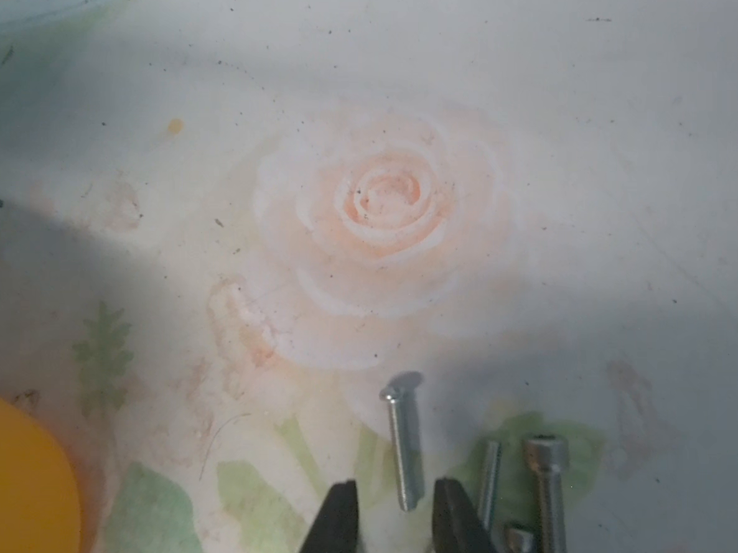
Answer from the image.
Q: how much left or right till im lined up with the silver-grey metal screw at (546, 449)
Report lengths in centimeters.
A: Right by 4.7 cm
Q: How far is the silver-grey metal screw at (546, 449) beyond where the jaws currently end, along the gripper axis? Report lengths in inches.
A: 1.0 in
